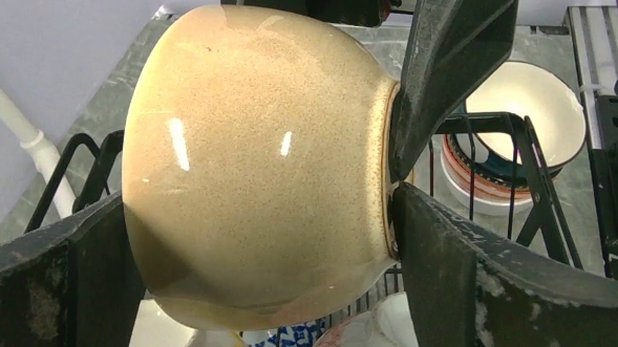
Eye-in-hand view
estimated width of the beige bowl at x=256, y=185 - 0.07 m.
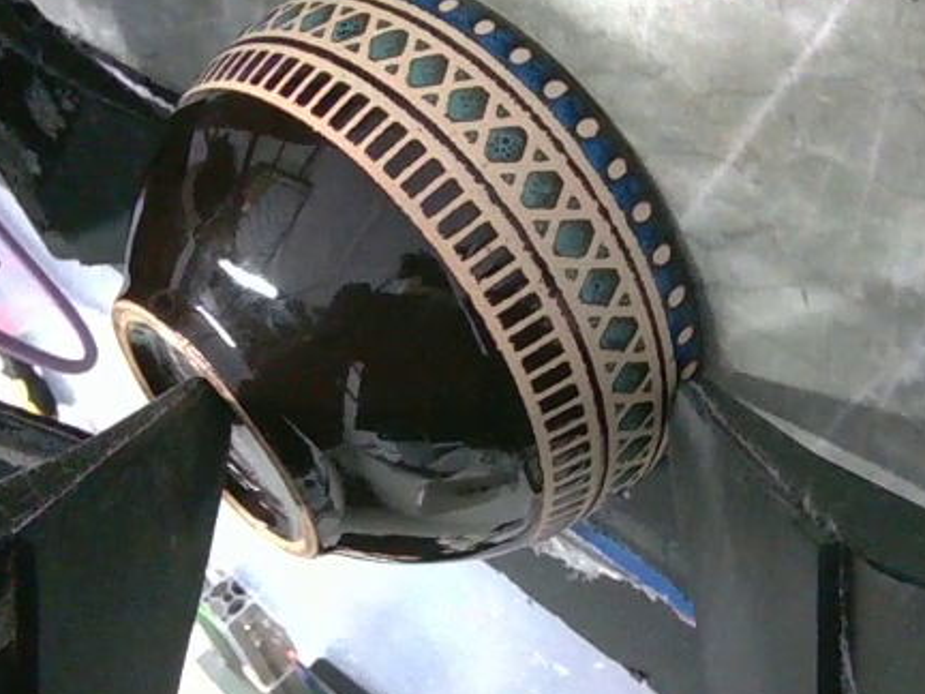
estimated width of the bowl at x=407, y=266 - 0.07 m.
